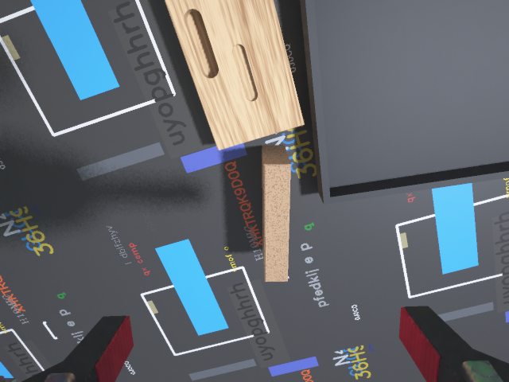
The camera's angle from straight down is 22 degrees.
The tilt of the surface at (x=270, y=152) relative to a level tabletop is 90 degrees.
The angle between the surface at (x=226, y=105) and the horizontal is 0 degrees.
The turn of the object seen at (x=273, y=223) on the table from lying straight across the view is 89 degrees.
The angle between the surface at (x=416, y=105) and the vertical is 90 degrees.
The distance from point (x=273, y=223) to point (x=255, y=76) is 3 inches.
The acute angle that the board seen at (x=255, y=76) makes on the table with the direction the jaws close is 75 degrees.
